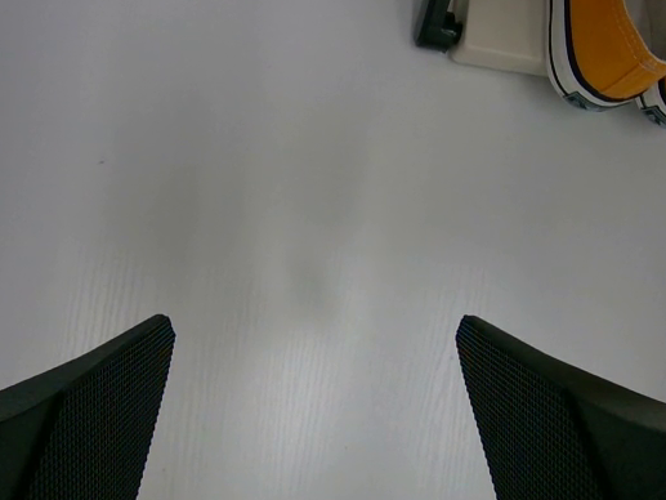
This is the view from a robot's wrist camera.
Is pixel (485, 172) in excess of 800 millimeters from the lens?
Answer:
no
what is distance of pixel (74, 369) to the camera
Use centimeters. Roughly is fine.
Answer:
about 10 centimeters
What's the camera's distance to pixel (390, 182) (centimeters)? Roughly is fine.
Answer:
about 36 centimeters
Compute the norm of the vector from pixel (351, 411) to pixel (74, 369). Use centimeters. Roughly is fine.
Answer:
about 28 centimeters
